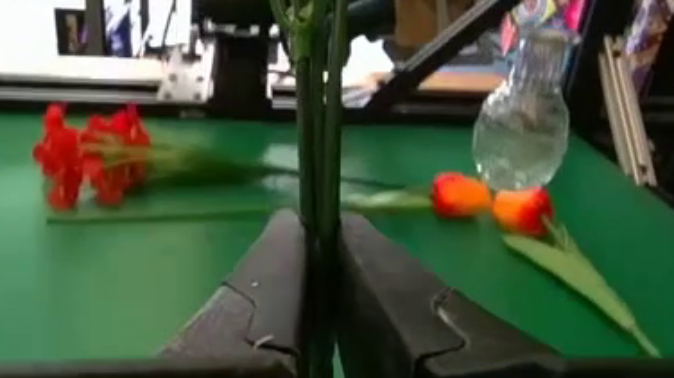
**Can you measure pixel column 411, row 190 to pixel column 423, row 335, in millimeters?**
430

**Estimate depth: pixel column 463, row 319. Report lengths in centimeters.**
7.0

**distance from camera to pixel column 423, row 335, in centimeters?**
6.5

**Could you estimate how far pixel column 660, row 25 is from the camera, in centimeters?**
252.0

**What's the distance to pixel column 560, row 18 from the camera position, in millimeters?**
3091

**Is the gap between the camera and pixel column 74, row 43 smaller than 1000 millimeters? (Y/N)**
N

